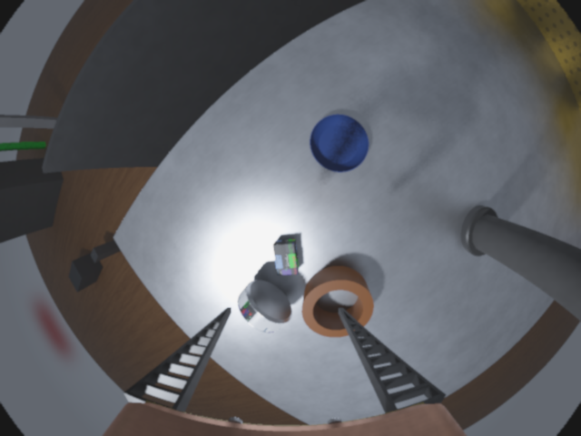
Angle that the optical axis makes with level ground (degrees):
76°
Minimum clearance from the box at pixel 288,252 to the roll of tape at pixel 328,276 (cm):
2.5 centimeters
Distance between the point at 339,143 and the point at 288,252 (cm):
17.4 centimeters
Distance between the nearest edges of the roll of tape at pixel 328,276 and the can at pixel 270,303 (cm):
1.7 centimeters
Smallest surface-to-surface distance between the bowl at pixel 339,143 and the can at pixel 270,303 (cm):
19.7 centimeters
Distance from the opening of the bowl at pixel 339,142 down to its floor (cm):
1.7 centimeters
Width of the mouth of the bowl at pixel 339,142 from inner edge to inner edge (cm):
7.9 centimeters
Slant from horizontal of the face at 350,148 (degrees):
0°
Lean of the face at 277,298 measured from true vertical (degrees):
0°
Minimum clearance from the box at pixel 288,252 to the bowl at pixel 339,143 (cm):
11.4 centimeters
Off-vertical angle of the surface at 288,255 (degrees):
90°
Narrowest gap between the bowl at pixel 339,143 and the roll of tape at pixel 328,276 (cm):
14.4 centimeters
